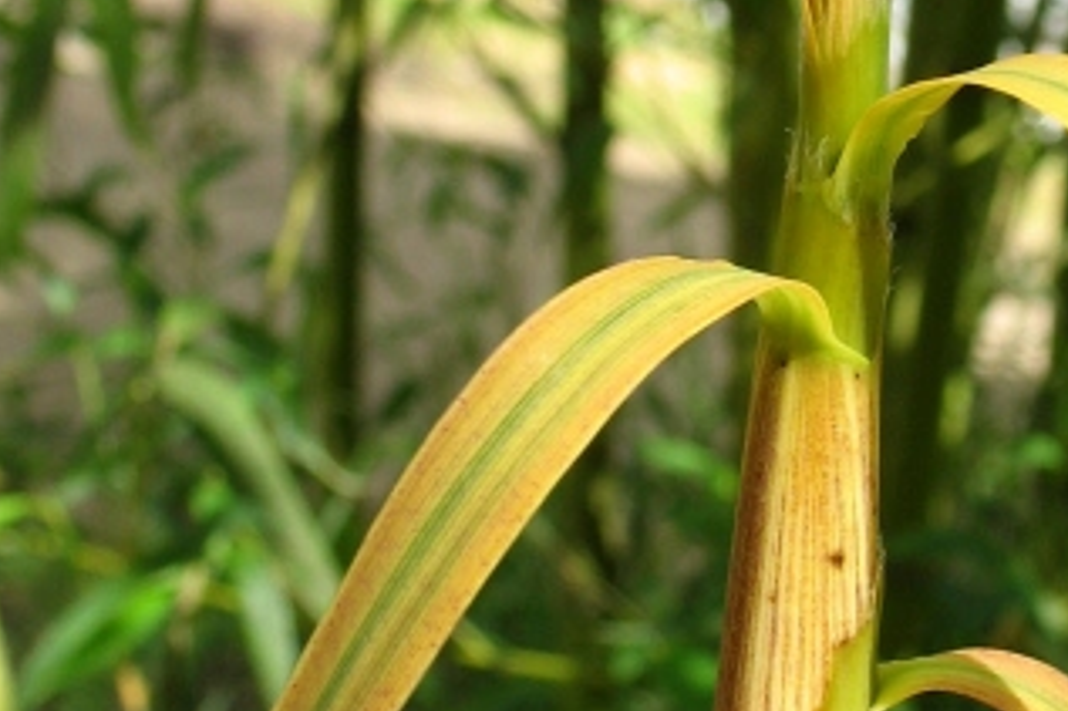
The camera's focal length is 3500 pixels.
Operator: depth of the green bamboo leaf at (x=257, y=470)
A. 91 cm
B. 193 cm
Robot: A
